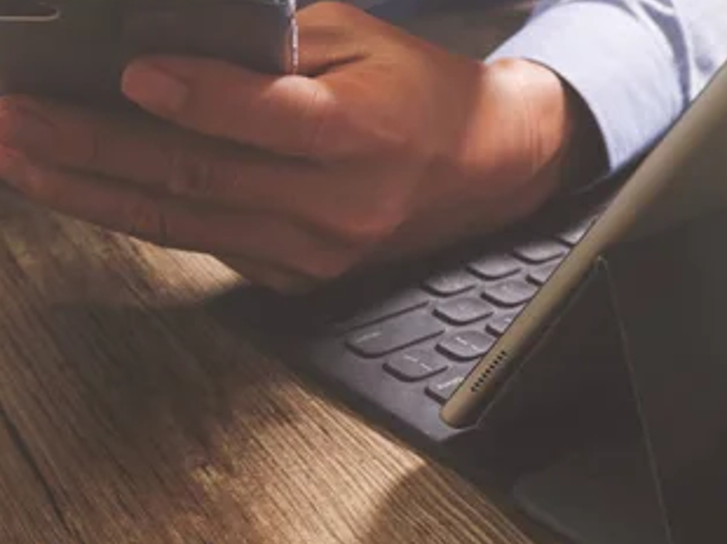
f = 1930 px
i need the depth for the smartphone at (113,19)
A rough figure will do.
18 in
So how far away from us is the black keyboard key at (395,334) in this picture? A rough figure will do.
19 in
